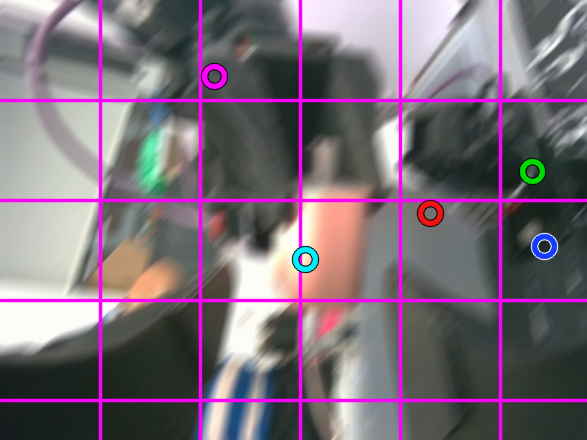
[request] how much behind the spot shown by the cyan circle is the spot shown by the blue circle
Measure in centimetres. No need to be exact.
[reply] The spot shown by the blue circle is 25 centimetres farther back.
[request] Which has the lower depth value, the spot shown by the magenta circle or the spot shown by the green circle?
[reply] Closer: the spot shown by the magenta circle
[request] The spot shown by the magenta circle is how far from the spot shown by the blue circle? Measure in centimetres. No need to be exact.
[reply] 37 centimetres or so.
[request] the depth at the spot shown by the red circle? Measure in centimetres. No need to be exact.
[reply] 60 centimetres or so.
